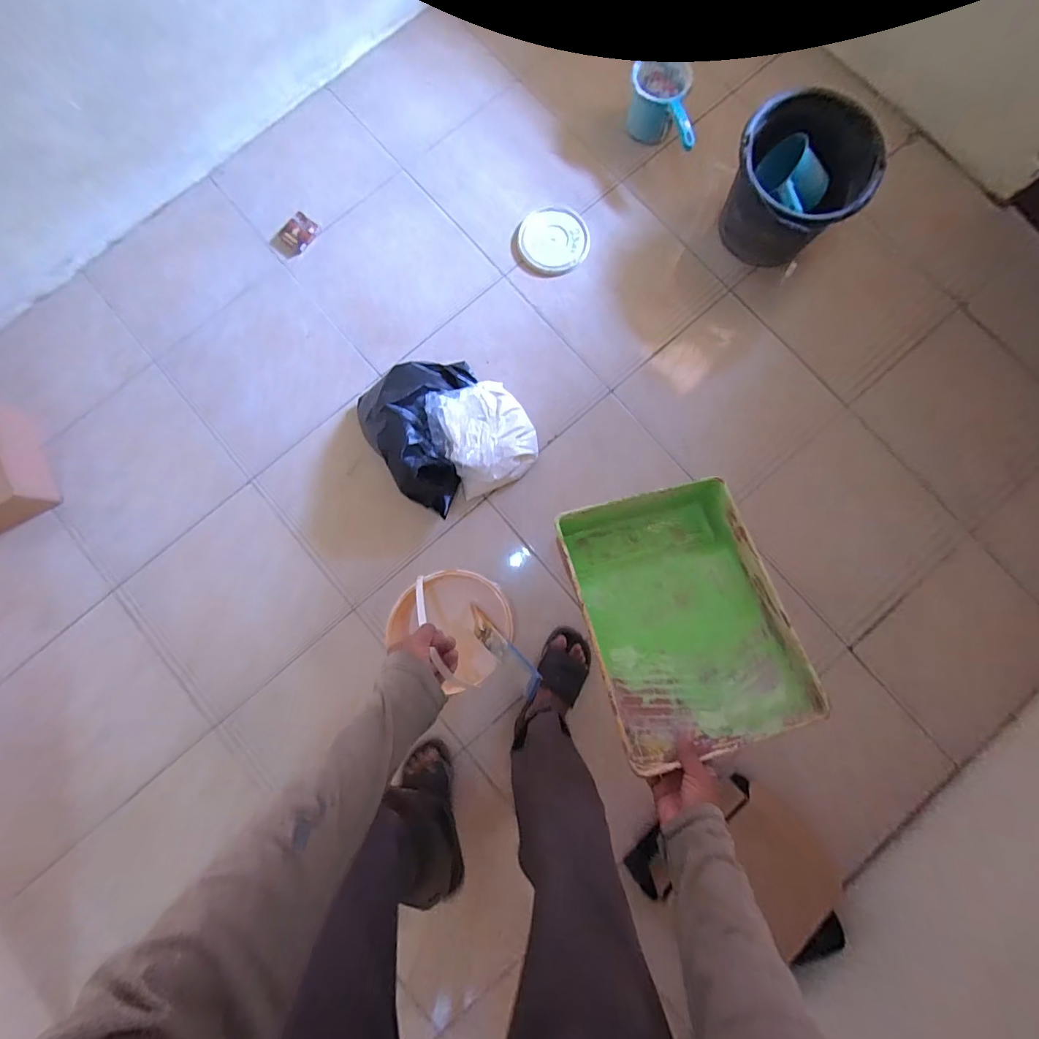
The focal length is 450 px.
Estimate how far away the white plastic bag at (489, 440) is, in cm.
103.6
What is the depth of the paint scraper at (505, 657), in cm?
65.0
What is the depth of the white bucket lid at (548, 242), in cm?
112.6
